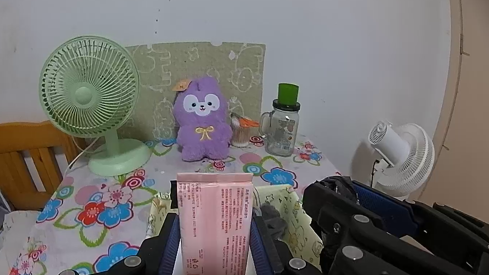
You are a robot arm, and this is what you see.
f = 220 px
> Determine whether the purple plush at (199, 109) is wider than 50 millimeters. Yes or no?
yes
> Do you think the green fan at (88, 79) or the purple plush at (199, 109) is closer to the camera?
green fan
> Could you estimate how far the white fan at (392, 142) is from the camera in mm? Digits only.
574
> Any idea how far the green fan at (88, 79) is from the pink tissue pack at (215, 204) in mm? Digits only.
375
